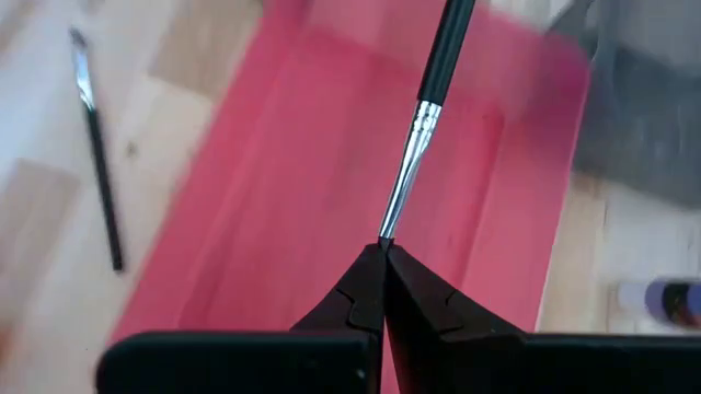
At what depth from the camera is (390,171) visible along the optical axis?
0.247m

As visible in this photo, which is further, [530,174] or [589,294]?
[589,294]

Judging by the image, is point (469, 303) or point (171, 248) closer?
point (469, 303)

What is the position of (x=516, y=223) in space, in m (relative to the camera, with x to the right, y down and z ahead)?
(0.103, 0.016, 0.220)

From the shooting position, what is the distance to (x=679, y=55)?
301 millimetres

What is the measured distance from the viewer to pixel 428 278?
8.0 cm

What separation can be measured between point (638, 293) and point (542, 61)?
0.581ft

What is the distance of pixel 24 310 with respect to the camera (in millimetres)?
196

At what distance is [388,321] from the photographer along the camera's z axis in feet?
0.298

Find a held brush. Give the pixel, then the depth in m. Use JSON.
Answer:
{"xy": [423, 119], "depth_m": 0.104}

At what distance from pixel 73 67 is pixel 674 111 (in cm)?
45.8

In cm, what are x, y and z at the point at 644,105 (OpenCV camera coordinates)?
(24.9, -7.9, 29.9)

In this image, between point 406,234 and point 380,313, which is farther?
point 406,234

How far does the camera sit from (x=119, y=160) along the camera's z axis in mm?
217

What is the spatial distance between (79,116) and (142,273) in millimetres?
104

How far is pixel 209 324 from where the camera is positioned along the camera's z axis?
8.34 inches

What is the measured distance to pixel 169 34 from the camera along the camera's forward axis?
0.768 feet

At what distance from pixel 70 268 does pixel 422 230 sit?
215 millimetres
